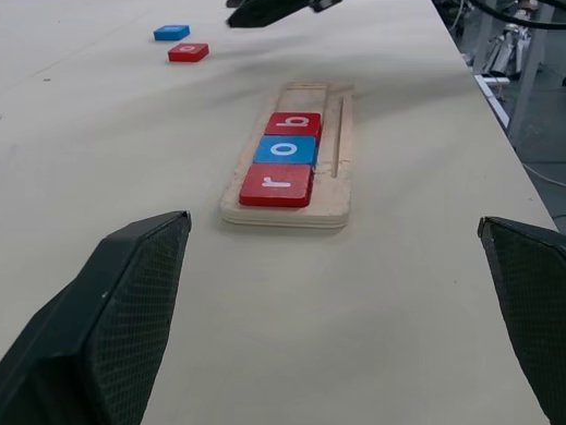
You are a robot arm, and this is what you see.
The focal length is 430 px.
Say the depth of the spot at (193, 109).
The distance between the lens and the spot at (193, 109) is 31.0cm.

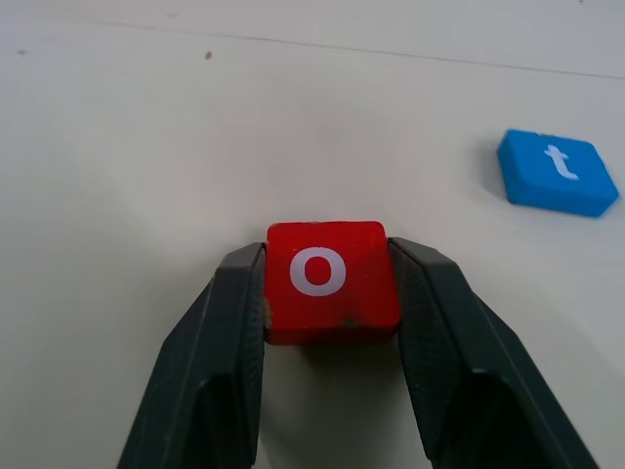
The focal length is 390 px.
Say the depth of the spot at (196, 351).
The distance between the lens and the spot at (196, 351) is 6.1cm.

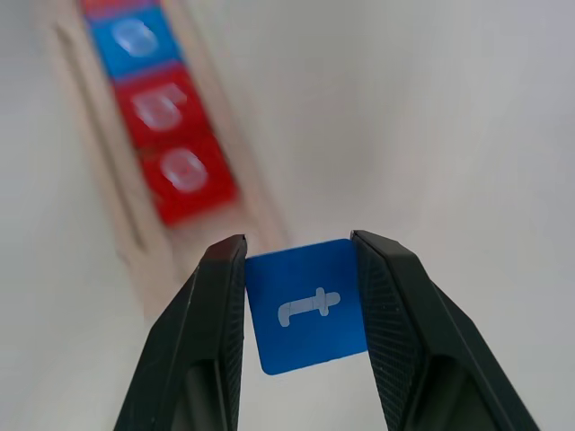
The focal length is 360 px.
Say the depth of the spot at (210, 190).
The distance between the lens and the spot at (210, 190) is 15.5cm.

